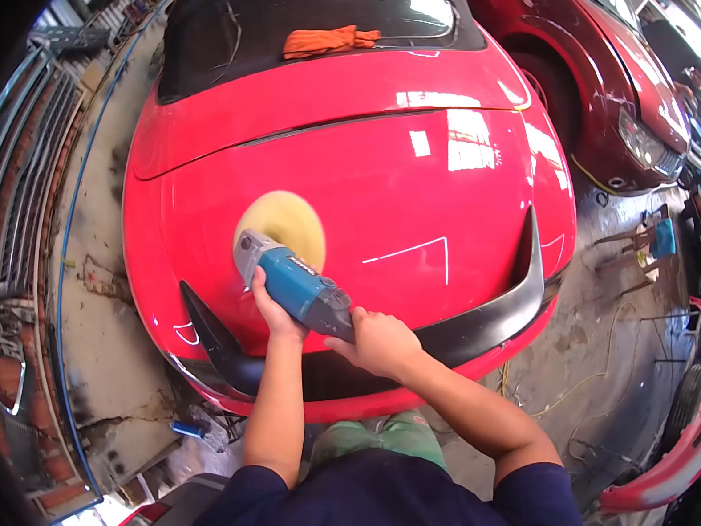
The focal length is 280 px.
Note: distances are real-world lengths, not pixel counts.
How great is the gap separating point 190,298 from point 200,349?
0.776 ft

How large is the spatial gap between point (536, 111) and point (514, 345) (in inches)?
32.57

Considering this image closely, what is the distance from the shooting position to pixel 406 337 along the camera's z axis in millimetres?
385

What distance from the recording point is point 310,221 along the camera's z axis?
54.3 cm

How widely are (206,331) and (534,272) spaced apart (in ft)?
2.68

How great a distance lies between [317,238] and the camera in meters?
0.55

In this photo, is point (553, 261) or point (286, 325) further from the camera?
point (553, 261)

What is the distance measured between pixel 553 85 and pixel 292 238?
1.46 meters

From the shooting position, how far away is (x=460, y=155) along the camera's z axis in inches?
56.56

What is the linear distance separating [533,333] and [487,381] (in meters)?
0.60

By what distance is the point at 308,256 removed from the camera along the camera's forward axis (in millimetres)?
545

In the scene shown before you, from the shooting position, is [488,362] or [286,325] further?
[488,362]

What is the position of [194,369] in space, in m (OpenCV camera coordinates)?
(-0.507, 0.332, 0.730)

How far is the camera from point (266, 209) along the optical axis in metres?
0.55

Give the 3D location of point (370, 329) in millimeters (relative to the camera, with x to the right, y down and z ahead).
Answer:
(28, 94, 383)

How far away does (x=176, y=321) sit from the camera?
741 mm

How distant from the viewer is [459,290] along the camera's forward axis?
0.70m

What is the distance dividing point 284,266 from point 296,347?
0.453 ft

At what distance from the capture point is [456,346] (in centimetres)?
54.1

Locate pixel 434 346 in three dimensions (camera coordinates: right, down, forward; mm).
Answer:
(176, 177, 541)
